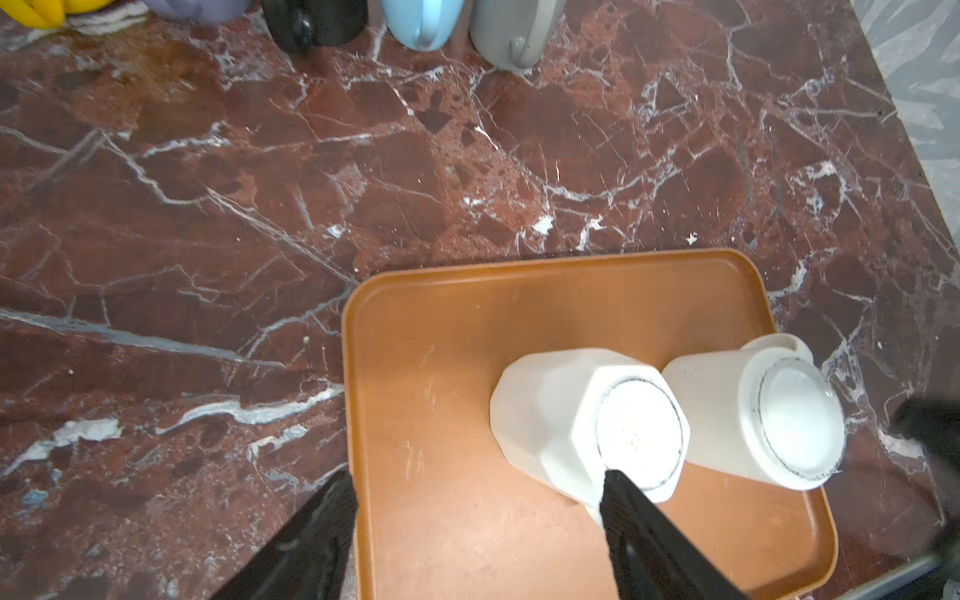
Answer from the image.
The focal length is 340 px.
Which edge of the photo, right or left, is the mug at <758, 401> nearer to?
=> right
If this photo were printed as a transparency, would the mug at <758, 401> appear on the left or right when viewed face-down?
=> left
